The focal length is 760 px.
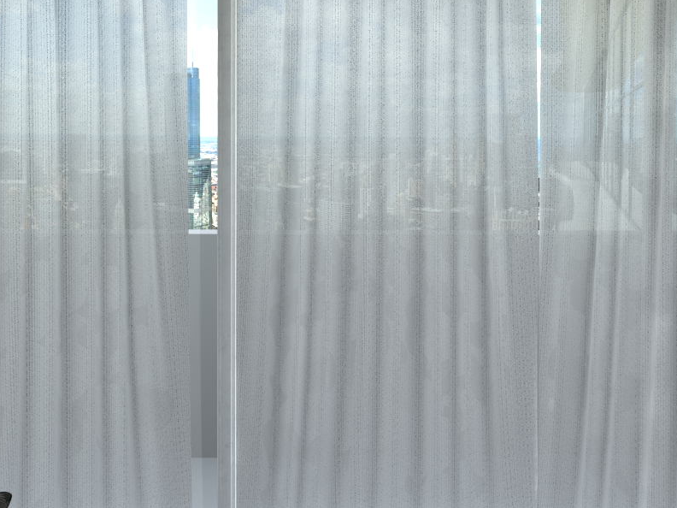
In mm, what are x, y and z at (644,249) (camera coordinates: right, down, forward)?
(1128, -17, 2755)

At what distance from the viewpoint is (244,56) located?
8.88 feet

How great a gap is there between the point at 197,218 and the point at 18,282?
2.27 ft

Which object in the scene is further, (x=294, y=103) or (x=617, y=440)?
(x=617, y=440)

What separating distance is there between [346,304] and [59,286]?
3.47 ft

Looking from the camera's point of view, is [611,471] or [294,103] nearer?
[294,103]

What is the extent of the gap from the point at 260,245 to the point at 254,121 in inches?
18.1

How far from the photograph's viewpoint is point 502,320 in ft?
9.28

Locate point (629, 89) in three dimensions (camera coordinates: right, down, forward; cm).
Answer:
(109, -61, 276)

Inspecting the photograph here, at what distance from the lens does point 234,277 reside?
2.92 meters

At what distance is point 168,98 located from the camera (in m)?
2.78

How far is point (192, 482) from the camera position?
3.04 m

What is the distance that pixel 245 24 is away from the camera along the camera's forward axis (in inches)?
106

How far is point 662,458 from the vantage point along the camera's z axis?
9.41 ft

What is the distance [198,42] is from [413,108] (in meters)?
0.87

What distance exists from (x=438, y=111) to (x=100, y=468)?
6.01 ft

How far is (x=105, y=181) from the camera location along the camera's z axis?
9.17 feet

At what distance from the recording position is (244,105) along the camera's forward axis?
273cm

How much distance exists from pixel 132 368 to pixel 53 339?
341mm

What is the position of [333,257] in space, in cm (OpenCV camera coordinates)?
(-2, 1, 281)
